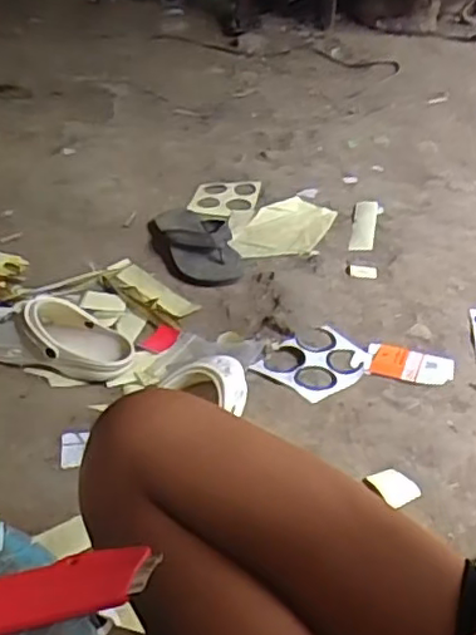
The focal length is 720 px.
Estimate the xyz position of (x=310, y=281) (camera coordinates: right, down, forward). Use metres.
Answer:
(0.116, -0.057, 1.139)

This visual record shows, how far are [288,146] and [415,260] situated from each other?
24.35 inches

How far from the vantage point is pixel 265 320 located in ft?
3.52

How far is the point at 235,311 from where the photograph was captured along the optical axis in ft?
3.68

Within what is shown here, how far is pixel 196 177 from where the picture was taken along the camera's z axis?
1.52 metres

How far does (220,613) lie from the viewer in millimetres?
432

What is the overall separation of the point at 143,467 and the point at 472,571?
22.0 cm

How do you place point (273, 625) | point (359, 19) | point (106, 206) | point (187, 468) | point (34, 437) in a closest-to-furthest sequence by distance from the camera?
point (273, 625) < point (187, 468) < point (34, 437) < point (106, 206) < point (359, 19)

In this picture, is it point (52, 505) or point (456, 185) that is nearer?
point (52, 505)

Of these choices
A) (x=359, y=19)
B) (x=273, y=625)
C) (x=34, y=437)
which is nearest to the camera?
(x=273, y=625)

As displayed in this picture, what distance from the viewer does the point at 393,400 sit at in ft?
2.99

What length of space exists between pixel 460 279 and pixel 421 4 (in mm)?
1690

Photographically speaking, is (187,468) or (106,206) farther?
(106,206)

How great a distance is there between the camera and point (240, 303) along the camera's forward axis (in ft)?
3.70

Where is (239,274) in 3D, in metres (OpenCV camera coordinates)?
(0.002, -0.072, 1.207)

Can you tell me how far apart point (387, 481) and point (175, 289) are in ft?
1.77

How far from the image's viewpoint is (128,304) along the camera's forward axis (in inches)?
45.21

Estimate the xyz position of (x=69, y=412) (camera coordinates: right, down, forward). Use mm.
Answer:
(-208, 118, 905)

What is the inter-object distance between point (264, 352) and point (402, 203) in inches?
21.61

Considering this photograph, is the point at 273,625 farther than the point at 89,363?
No

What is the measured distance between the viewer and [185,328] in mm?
1093

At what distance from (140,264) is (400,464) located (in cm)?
62.0

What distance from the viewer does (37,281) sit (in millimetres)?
1187
